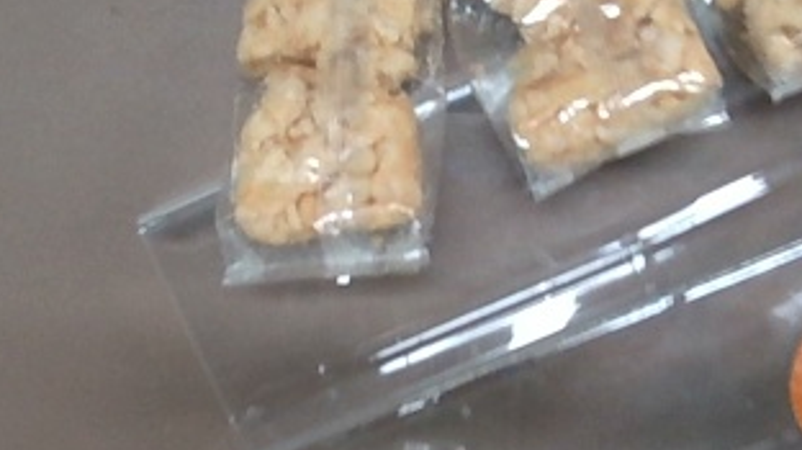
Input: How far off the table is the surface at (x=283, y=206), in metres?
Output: 0.054 m
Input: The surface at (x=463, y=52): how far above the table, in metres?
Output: 0.024 m
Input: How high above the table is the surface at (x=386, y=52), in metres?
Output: 0.036 m
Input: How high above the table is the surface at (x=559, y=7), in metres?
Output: 0.038 m
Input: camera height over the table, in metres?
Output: 0.363 m
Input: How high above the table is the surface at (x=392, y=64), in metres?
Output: 0.038 m
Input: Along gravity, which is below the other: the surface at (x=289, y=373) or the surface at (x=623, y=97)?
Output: the surface at (x=289, y=373)
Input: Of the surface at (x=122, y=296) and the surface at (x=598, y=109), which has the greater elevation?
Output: the surface at (x=598, y=109)
